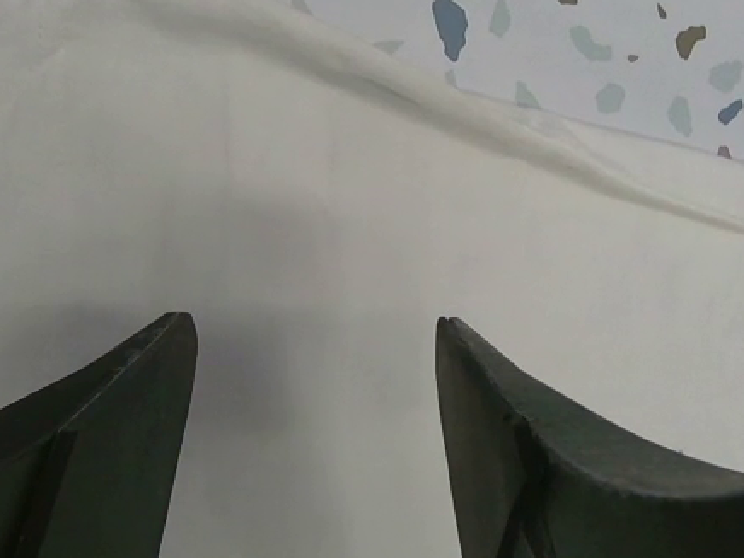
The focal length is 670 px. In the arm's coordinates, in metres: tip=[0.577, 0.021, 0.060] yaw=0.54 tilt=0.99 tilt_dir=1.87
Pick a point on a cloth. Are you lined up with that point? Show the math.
Cloth: at (190, 147)
Spot straight below the gripper: (266, 322)
Offset right in the picture ≈ -0.024 m
Offset up in the picture ≈ 0.048 m
Picture right, in the arm's axes = (cos(yaw), sin(yaw)) = (cos(0.54), sin(0.54)) = (0.858, 0.514)
Picture up, in the arm's axes = (-sin(yaw), cos(yaw)) = (-0.514, 0.858)
Move = offset right × picture right + offset up × picture up = -0.024 × (0.858, 0.514) + 0.048 × (-0.514, 0.858) = (-0.045, 0.029) m
New position = tip + move = (0.577, 0.021) + (-0.045, 0.029) = (0.532, 0.050) m
Length of the move = √((-0.045)² + 0.029²) = 0.054 m
Lined up (within 0.02 m)? 0.054 ≥ 0.02, so no
